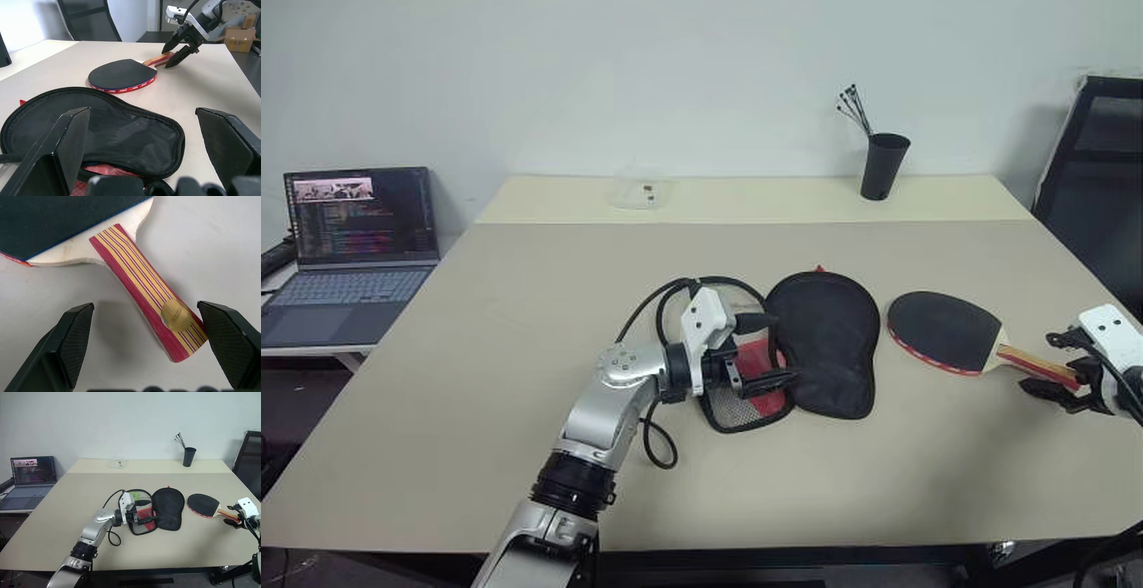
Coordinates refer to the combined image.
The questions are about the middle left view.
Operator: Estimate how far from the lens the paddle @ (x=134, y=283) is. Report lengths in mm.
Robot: 100
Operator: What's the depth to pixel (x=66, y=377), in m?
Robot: 0.065
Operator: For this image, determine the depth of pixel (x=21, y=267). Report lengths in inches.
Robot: 4.5
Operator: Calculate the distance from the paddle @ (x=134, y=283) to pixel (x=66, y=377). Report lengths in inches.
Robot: 2.4
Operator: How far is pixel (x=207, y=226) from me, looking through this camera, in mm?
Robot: 164
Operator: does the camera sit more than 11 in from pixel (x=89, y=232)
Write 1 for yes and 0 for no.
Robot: 0
